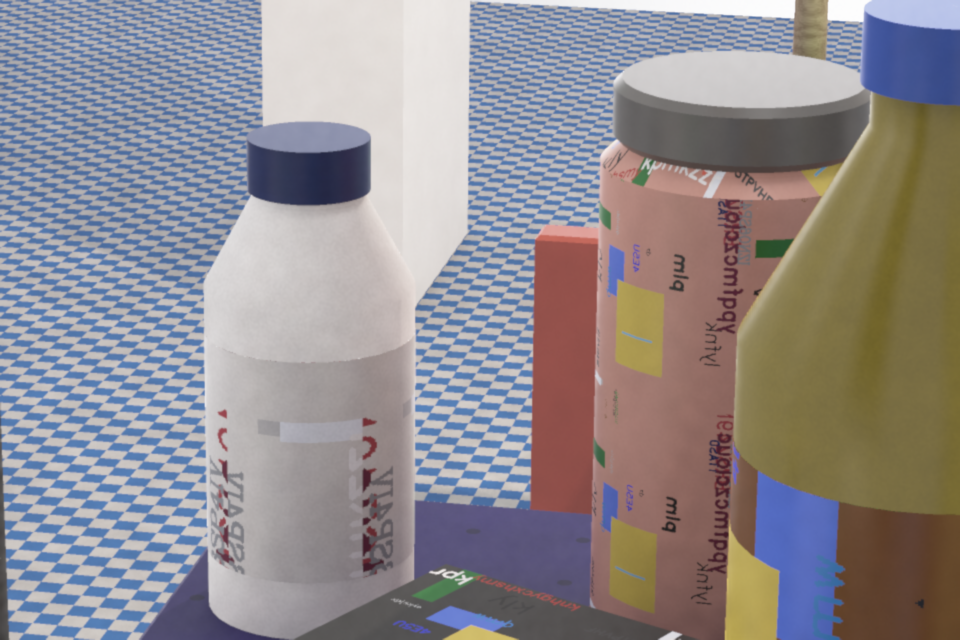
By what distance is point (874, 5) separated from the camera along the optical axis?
0.538m

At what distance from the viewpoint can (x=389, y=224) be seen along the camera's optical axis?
353.2 centimetres

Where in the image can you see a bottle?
[308,390]

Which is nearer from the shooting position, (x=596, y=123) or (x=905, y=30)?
(x=905, y=30)

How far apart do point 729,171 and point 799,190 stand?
0.053 ft

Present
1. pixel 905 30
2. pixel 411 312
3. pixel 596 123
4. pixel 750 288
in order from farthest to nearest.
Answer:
pixel 596 123
pixel 411 312
pixel 750 288
pixel 905 30

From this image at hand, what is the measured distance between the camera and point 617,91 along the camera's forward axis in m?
0.715

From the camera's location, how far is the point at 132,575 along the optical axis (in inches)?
112.60

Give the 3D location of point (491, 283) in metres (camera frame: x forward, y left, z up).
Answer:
(3.735, -0.014, 0.044)

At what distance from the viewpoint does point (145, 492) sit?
306.1 cm

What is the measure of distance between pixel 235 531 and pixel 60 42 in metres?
4.247

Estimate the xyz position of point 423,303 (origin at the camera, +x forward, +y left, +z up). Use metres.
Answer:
(3.656, 0.066, 0.019)

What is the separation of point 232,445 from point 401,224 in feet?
9.114

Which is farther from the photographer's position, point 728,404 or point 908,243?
point 728,404

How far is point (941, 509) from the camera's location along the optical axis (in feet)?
1.726

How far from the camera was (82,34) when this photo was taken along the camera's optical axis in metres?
4.993

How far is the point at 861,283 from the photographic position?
529 mm
